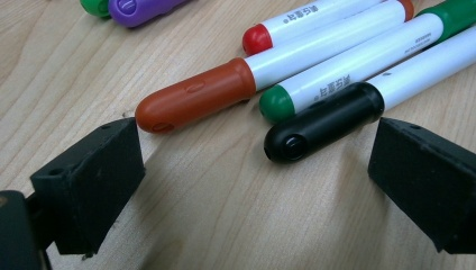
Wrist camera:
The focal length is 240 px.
Looking at the picture, what's the actual width of the black-capped marker at (326, 120), in millimetres? 15 mm
